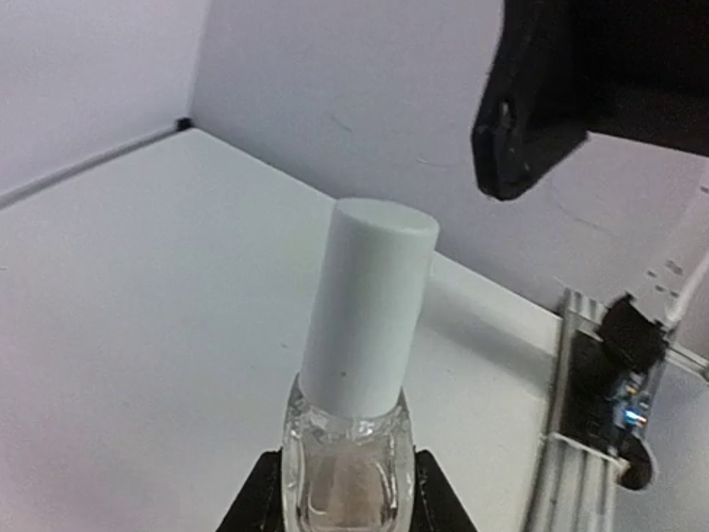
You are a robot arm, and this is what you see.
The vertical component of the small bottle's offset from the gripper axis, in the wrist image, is 23 mm up.
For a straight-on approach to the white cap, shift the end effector 4 mm to the right and 55 mm up.
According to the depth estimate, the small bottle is 72 mm from the camera.
